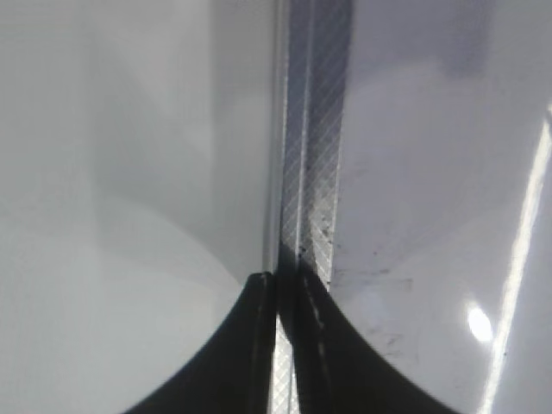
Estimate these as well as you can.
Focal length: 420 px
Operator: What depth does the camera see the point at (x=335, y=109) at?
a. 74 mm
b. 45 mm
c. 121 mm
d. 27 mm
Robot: c
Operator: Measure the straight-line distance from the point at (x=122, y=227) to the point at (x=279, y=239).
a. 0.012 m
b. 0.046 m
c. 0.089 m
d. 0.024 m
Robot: b
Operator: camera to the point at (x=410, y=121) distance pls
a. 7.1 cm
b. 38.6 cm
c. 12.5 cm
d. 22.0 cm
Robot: c
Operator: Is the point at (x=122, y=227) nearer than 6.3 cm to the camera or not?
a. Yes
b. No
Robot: b
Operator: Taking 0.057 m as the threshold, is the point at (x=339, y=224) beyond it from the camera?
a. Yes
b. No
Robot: a
